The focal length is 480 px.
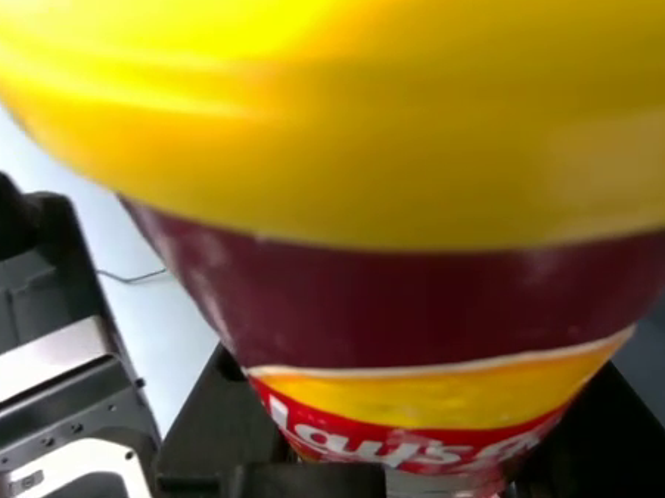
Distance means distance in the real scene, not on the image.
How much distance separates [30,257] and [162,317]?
89.2 centimetres

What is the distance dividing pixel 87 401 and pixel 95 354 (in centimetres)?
4.4

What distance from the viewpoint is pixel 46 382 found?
0.457 meters

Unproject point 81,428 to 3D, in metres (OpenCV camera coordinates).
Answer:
(-0.230, 0.165, 0.452)

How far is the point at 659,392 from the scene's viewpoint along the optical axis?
0.831 feet

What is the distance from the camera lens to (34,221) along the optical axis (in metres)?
0.547

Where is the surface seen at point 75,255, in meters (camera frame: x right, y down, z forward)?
(-0.286, 0.008, 0.553)

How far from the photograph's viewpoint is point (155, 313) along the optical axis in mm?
1400

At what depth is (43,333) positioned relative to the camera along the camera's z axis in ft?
1.587

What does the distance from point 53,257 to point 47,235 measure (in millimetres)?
34

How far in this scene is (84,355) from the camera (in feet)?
1.551

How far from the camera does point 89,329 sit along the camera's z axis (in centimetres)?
49.4

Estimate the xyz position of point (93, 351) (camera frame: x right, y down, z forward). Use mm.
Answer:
(-230, 99, 477)

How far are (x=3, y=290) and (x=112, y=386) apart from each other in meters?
0.157

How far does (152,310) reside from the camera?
1.405m

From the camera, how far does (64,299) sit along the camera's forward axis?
20.06 inches
